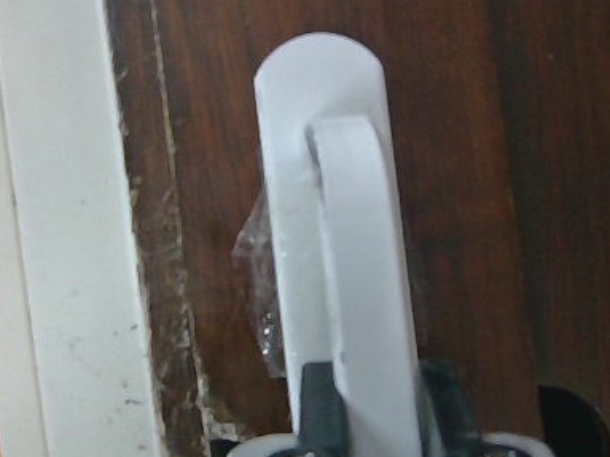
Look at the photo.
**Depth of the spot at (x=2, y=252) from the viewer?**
0.185 m, roughly.

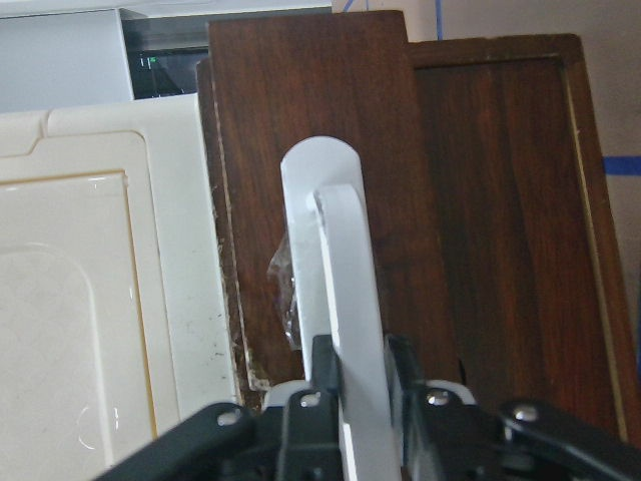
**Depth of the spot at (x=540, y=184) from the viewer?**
0.245 m, roughly.

